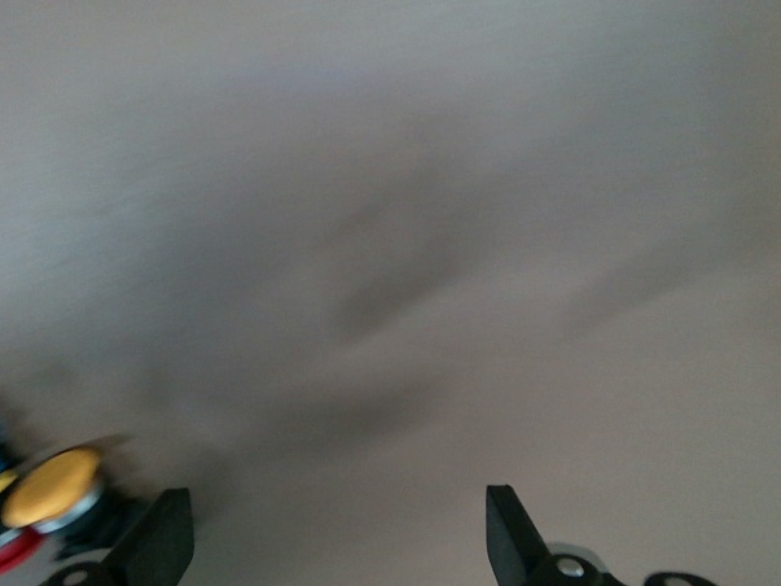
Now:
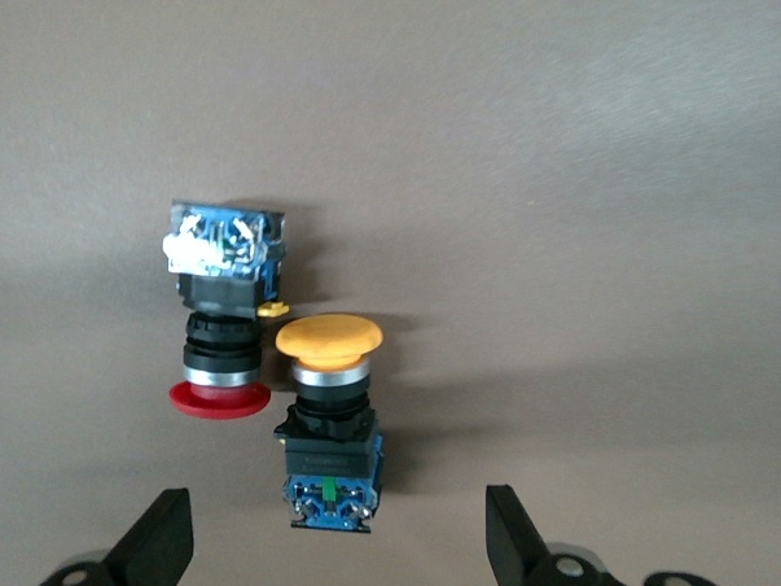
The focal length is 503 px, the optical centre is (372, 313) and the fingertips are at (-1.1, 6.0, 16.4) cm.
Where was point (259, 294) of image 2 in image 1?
out of view
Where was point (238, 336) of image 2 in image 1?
out of view
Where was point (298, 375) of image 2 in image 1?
[37, 528]
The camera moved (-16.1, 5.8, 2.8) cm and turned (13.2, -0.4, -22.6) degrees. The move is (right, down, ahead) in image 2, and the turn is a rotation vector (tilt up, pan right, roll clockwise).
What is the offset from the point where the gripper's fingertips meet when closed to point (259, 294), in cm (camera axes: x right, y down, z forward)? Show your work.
Match in image 1: out of view, so can't triangulate
Depth by eye: about 18.0 cm
Right of the camera = (x - centre x) * depth / focal length = (259 - 372) * 18.0 / 503 = -4.0 cm
Down from the camera = (y - centre y) * depth / focal length = (294 - 313) * 18.0 / 503 = -0.7 cm
From the fingertips = (right, down, depth) - fingertips = (-4.0, -0.7, 18.0) - (-1.1, 6.0, 16.4) = (-2.9, -6.7, 1.6) cm
Is that point where the fingertips would close? no
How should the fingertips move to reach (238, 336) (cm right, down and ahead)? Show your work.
Match in image 1: out of view, so can't triangulate
Depth by eye: about 18.4 cm
Right of the camera = (x - centre x) * depth / focal length = (238 - 372) * 18.4 / 503 = -4.9 cm
Down from the camera = (y - centre y) * depth / focal length = (336 - 313) * 18.4 / 503 = 0.8 cm
From the fingertips = (right, down, depth) - fingertips = (-4.9, 0.8, 18.4) - (-1.1, 6.0, 16.4) = (-3.8, -5.2, 2.0) cm
Is that point where the fingertips would close? no
